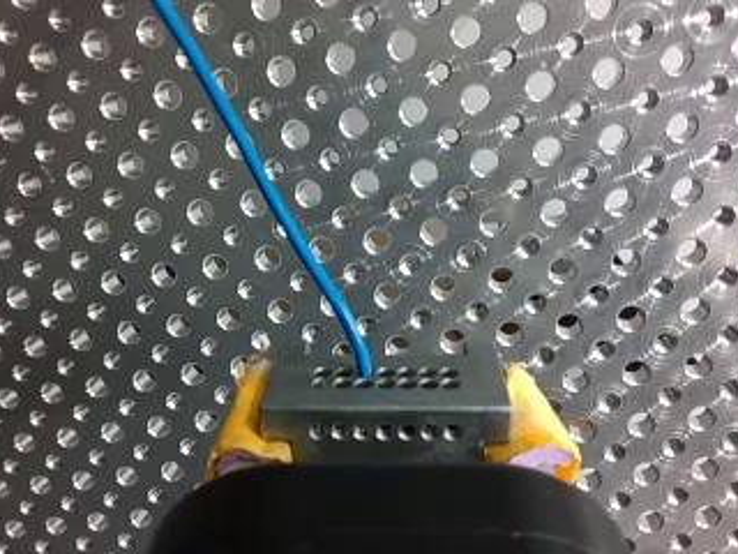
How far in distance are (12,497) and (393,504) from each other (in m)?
0.27

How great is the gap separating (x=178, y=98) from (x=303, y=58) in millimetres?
45

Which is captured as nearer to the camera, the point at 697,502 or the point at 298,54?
the point at 298,54

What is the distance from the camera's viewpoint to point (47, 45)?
23.7 centimetres

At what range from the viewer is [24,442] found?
0.29m

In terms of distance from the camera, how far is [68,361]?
272 millimetres

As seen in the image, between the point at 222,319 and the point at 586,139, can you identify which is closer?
the point at 586,139

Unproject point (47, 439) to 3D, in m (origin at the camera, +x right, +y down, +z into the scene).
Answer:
(-0.131, 0.066, 0.283)

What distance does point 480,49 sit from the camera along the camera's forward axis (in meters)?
0.22

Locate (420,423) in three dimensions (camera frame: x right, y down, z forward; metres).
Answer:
(0.008, 0.024, 0.111)

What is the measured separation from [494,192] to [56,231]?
158 millimetres

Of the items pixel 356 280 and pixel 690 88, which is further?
pixel 356 280

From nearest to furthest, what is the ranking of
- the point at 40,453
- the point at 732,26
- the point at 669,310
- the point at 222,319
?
the point at 732,26 → the point at 669,310 → the point at 222,319 → the point at 40,453

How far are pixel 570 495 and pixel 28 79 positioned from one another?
0.759 ft

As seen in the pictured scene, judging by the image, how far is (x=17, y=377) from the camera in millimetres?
277

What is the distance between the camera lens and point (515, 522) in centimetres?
7.7

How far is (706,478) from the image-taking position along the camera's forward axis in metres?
0.25

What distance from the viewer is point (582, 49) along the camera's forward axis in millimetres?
213

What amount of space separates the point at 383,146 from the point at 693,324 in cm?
11.9

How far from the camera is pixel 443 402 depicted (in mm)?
112

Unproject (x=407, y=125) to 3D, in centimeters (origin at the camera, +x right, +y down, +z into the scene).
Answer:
(1.2, -4.9, 22.7)

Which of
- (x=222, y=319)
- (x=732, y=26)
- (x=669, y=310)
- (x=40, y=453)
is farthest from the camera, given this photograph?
(x=40, y=453)

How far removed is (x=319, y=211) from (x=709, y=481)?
0.555 feet
